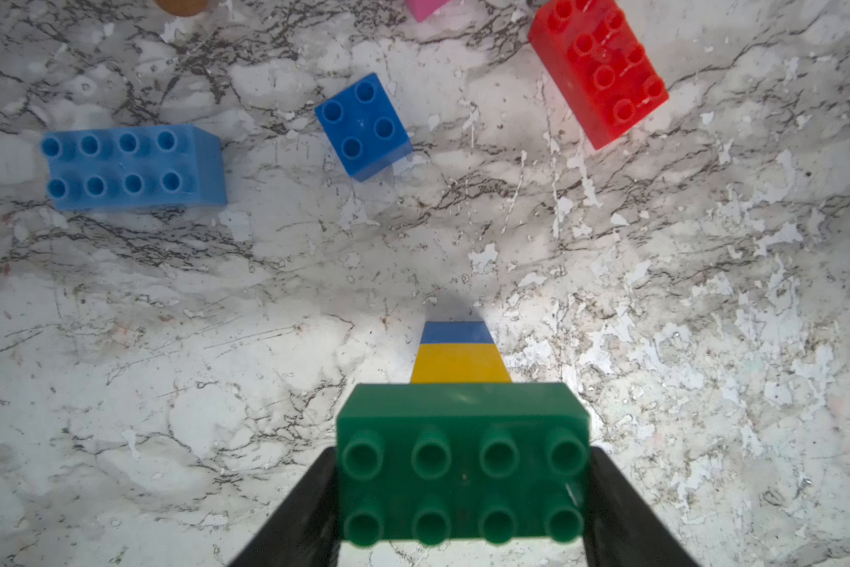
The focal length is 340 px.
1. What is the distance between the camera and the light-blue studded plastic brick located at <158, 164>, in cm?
approx. 14.7 cm
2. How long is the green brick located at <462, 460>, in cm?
approx. 5.5 cm
